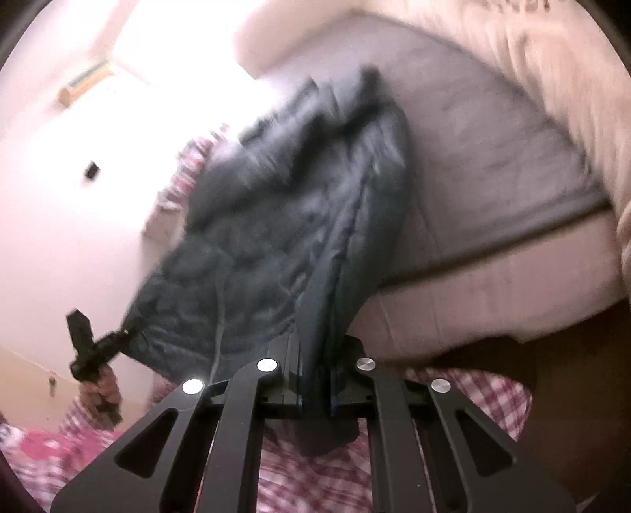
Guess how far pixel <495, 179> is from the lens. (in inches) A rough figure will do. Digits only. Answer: 6
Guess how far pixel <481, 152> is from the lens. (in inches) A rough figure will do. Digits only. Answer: 7
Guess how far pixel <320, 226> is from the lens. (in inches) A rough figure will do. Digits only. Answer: 9
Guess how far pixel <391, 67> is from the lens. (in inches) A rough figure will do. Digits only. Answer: 15
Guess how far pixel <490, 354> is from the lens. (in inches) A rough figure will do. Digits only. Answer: 6
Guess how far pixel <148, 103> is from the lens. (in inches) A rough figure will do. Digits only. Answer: 73
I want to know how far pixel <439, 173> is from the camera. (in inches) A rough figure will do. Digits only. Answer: 8
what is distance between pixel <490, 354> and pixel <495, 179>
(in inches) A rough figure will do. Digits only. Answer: 6
